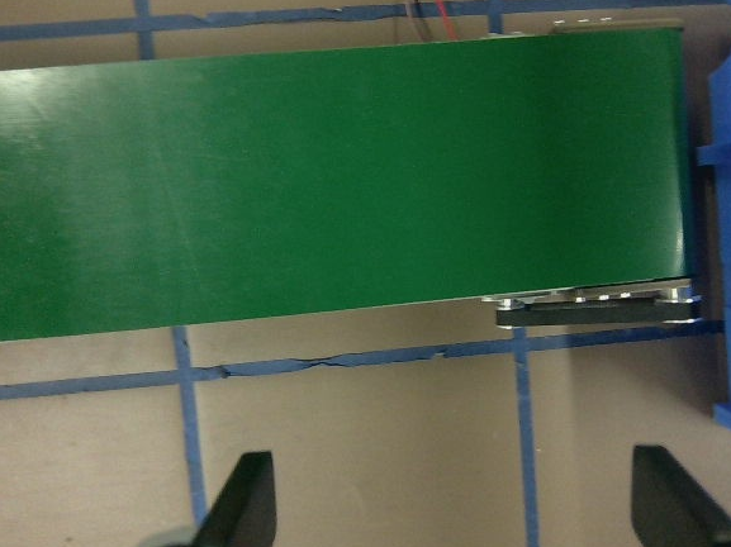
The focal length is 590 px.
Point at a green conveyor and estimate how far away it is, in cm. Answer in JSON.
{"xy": [232, 188], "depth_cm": 33.6}
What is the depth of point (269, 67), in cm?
33.3
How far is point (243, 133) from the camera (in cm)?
33.5
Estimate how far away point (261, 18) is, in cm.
39.7
